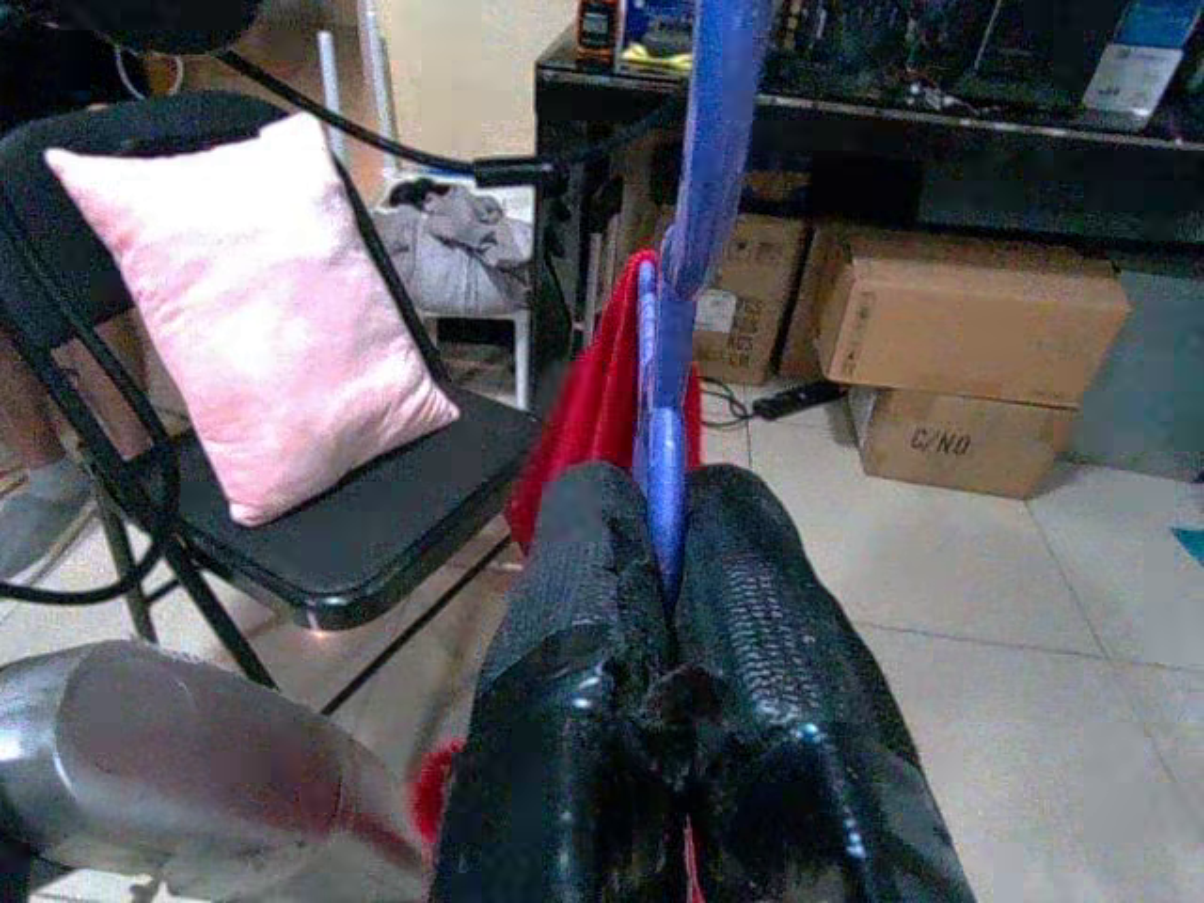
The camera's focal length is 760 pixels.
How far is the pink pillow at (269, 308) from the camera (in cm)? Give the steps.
Actual span ≈ 35.1 cm
Edges: (189, 155), (352, 467)
Span in pixels = √((352 - 189)² + (467 - 155)²) = 352 px
Depth = focal length × actual span / span in pixels = 760 × 35.1 / 352 = 75.8 cm
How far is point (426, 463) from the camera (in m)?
0.868
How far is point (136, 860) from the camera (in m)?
0.304
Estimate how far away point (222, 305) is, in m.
0.743
